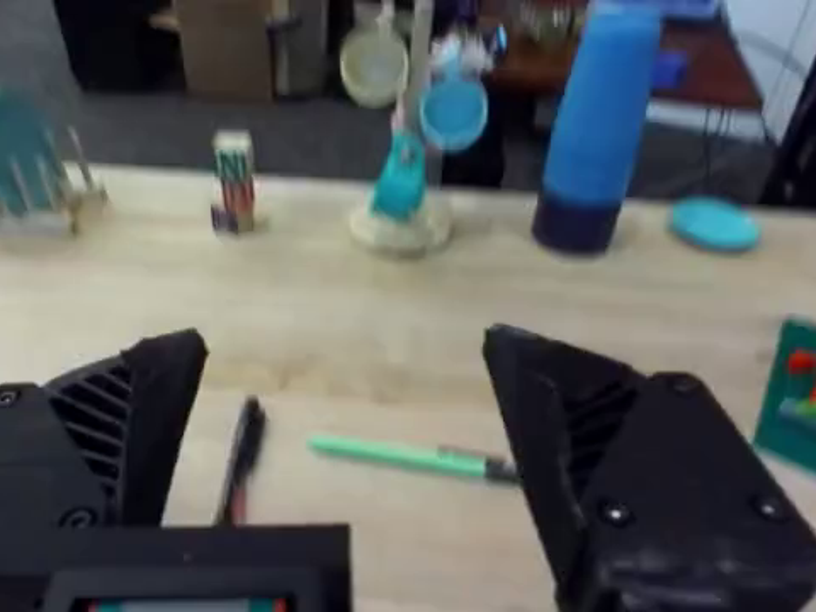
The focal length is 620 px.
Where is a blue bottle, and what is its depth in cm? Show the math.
Position in the image: (602, 126)
Opposite edges: (559, 104), (641, 132)
Apparent span = sqrt((641 - 559)^2 + (132 - 104)^2) = 87 px
Real span ≈ 7.0 cm
Distance from the camera = focal length * real span / apparent span = 620 * 7.0 / 87 = 49.9 cm
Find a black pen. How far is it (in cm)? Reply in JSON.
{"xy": [242, 451], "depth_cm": 39.8}
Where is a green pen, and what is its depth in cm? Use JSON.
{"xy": [403, 454], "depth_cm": 39.4}
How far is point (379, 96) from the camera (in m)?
0.519
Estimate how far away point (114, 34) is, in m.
3.124
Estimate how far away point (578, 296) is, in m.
0.533
